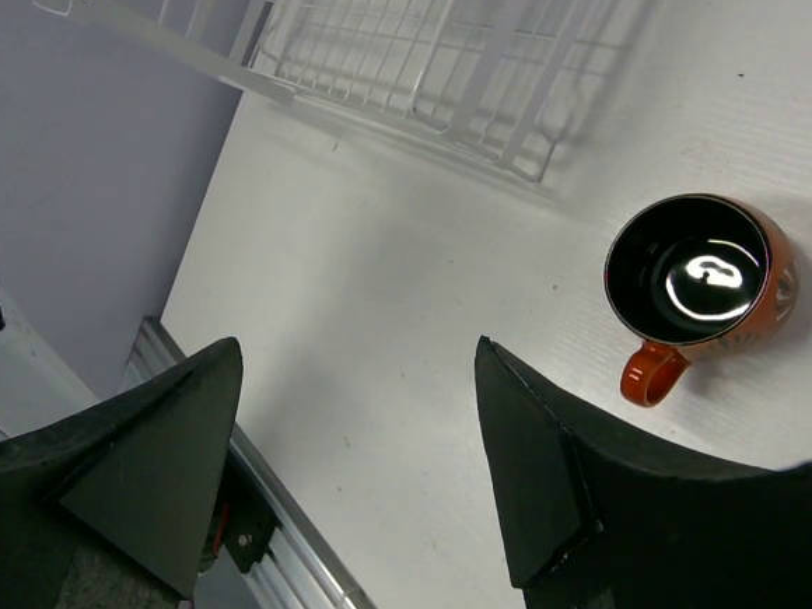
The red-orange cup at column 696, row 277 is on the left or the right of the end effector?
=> right
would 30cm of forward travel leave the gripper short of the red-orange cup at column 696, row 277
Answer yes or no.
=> no
